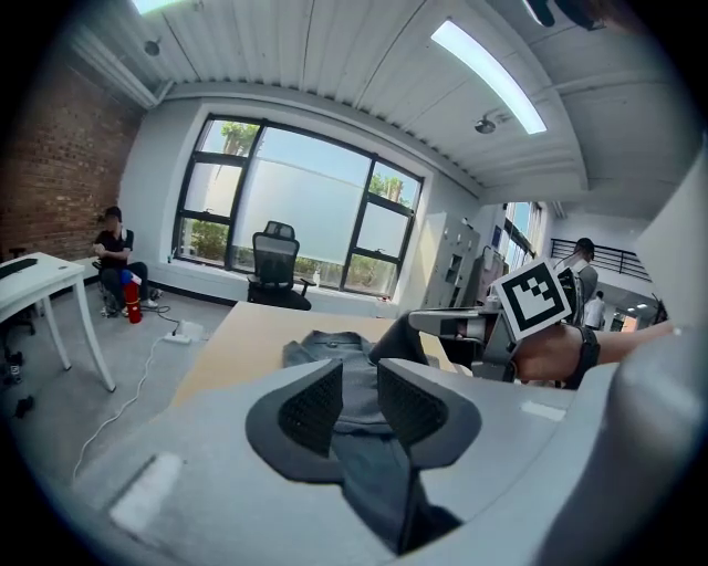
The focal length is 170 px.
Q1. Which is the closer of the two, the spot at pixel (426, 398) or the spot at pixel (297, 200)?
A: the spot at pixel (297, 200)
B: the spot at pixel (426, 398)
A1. B: the spot at pixel (426, 398)

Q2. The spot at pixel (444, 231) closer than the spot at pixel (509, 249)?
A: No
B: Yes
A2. B: Yes

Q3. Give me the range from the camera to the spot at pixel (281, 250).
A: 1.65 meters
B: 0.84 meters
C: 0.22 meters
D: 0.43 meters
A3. A: 1.65 meters

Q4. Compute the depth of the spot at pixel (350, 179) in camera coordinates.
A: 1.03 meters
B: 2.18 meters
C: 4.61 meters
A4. B: 2.18 meters

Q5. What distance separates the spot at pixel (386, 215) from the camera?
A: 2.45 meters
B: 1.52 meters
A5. A: 2.45 meters

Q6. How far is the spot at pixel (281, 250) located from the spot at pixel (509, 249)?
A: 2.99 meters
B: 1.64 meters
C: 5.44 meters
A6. C: 5.44 meters

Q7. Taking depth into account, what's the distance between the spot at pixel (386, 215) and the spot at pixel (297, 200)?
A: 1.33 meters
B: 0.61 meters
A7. A: 1.33 meters

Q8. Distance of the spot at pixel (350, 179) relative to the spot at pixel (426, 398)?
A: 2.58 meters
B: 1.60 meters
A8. A: 2.58 meters

